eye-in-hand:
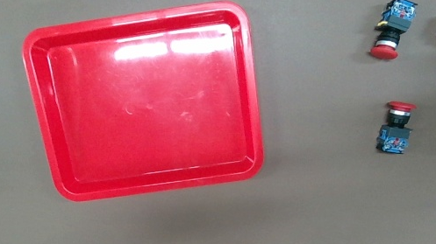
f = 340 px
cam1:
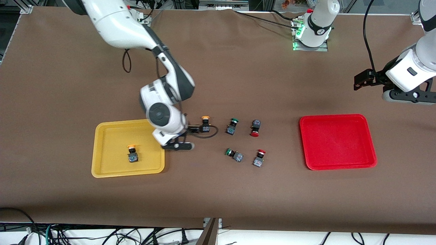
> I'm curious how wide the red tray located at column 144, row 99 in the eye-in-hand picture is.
around 0.324 metres
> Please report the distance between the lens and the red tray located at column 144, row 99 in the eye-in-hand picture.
around 0.526 metres
